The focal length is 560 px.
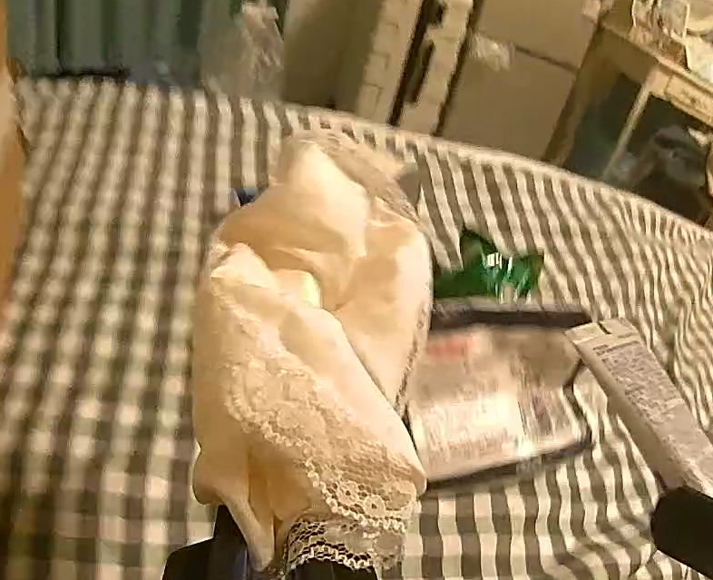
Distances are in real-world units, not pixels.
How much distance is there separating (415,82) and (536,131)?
44.8cm

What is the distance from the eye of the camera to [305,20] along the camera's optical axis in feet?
5.816

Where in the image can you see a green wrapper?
[489, 274]

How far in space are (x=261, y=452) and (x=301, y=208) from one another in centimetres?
5.6

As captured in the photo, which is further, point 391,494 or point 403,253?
point 403,253

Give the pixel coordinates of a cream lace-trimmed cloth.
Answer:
(312,329)

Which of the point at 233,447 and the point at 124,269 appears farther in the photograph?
the point at 124,269

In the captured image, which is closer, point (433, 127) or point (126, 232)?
point (126, 232)

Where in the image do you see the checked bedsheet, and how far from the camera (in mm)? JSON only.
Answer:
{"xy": [103, 247], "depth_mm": 311}

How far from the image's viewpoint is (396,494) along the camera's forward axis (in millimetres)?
99

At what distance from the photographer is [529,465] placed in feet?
0.903

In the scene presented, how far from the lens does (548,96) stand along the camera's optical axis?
64.94 inches

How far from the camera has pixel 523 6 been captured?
57.28 inches

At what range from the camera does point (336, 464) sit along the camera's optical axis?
0.323 feet

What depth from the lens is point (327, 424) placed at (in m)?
0.101

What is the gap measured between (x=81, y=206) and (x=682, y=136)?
1709 mm

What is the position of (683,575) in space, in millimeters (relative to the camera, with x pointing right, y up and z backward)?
(201, -156, -257)

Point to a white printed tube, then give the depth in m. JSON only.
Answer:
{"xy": [648, 392], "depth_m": 0.160}

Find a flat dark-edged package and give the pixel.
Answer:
(493,392)

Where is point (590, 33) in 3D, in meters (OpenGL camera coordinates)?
(0.763, 0.816, -1.531)

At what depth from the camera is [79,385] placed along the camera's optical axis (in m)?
0.244

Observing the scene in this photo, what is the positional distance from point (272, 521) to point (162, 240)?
26.2cm
